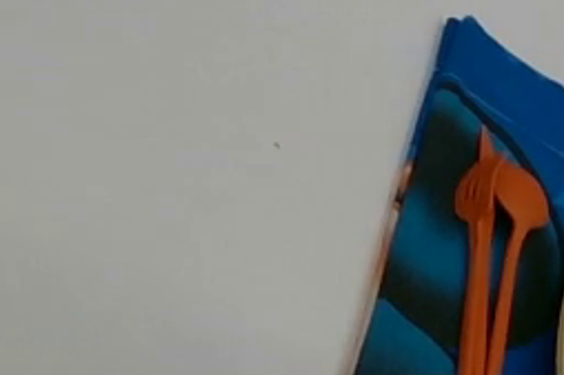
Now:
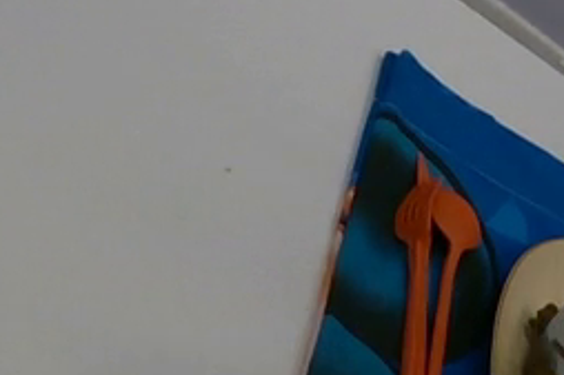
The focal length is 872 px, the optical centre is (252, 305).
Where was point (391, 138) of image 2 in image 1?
[453, 110]
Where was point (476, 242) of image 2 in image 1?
[543, 221]
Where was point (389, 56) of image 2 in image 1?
[451, 23]
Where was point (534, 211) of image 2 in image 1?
out of view
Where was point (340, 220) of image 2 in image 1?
[396, 198]
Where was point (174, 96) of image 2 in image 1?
[221, 68]
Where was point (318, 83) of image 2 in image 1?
[375, 52]
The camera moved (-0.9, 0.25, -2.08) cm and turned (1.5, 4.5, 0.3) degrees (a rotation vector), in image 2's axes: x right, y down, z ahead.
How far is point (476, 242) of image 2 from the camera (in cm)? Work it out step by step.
Match in image 1: (543, 221)
Lens distortion: small
Without the rotation = (543, 221) rotated by (-1.5, -4.5, -0.3) degrees = (468, 244)
Disparity in x = 468 - 476 = -8 px, too small to triangulate
Depth by eye ~ 51.2 cm
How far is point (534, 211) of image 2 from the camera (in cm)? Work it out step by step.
Match in image 1: out of view, so can't triangulate
Depth by eye ~ 55.5 cm
